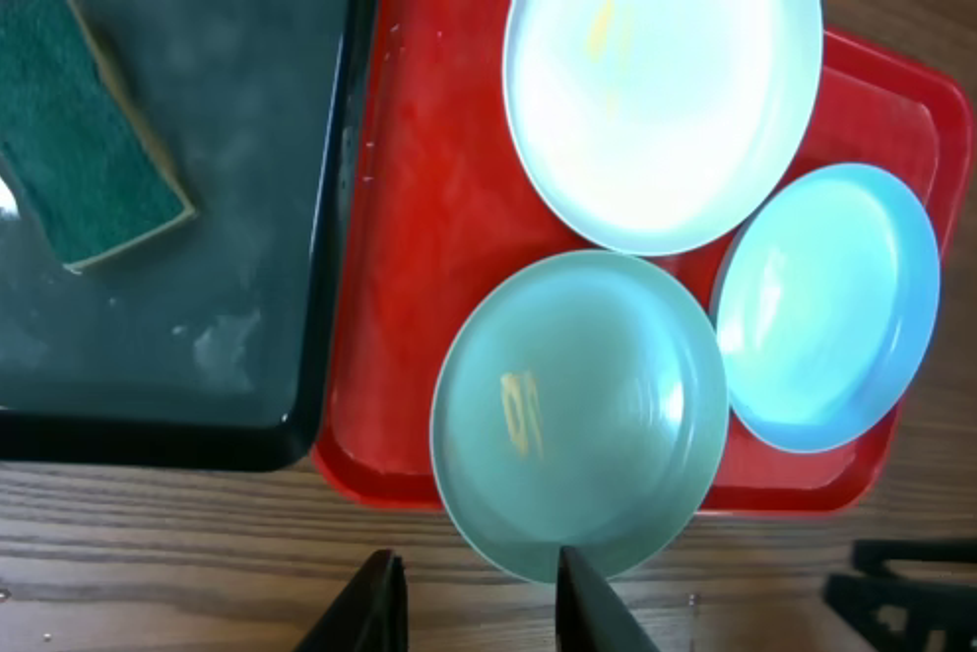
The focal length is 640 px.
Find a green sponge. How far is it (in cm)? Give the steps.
Position in the image: (22, 71)
Edge pixels: (2, 160), (123, 86)
Span in the image = √((123 − 2)² + (160 − 86)²) = 142 px
True span ≈ 5.3 cm
Depth = focal length × true span / span in the image = 640 × 5.3 / 142 = 23.9 cm
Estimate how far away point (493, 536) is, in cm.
35.5
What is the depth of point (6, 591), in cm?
29.5
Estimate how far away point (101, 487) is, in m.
0.30
